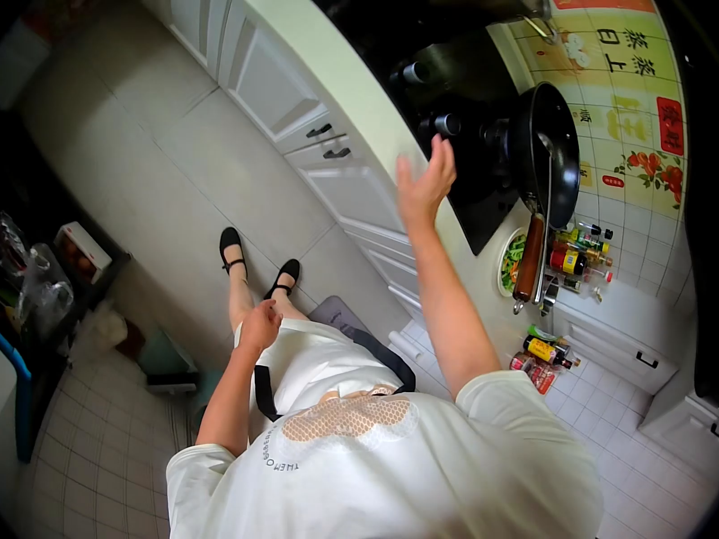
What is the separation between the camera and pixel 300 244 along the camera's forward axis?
1.170 m

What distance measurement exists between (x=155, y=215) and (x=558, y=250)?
1.457m

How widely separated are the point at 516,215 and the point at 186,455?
851 millimetres

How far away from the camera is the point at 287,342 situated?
0.604 metres

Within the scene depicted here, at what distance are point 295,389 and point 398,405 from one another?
0.222 metres

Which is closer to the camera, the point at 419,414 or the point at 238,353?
the point at 419,414

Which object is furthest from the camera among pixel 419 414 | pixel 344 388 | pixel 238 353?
pixel 238 353

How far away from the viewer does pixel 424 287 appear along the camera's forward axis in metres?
0.387

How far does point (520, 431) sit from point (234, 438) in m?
0.363

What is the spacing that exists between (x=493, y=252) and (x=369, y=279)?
773 millimetres

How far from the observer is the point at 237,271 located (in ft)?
3.200

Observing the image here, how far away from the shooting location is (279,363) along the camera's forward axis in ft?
1.780

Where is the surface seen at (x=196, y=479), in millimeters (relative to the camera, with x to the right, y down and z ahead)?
(-184, 237, 203)

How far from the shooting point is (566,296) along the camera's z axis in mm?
790

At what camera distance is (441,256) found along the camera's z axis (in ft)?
1.221

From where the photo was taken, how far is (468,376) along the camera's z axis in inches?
13.32

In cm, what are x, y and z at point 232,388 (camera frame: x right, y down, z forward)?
(-19.5, 18.1, 36.4)

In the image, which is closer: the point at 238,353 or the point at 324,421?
the point at 324,421

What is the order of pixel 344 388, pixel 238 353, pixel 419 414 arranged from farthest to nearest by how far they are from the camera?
1. pixel 238 353
2. pixel 344 388
3. pixel 419 414

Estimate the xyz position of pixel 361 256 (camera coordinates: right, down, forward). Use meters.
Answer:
(0.008, -0.062, 1.295)

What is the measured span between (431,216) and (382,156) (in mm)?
133

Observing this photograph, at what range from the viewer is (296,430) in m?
0.241
